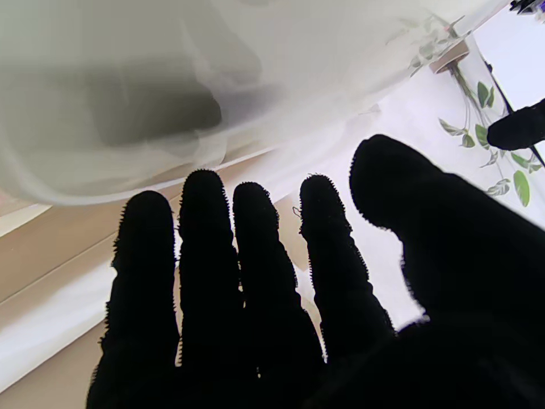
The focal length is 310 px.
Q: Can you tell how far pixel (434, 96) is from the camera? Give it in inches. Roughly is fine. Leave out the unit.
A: 35
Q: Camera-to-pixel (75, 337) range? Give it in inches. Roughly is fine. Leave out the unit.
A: 15
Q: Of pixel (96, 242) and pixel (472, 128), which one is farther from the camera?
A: pixel (472, 128)
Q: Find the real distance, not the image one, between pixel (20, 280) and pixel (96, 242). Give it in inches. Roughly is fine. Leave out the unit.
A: 3
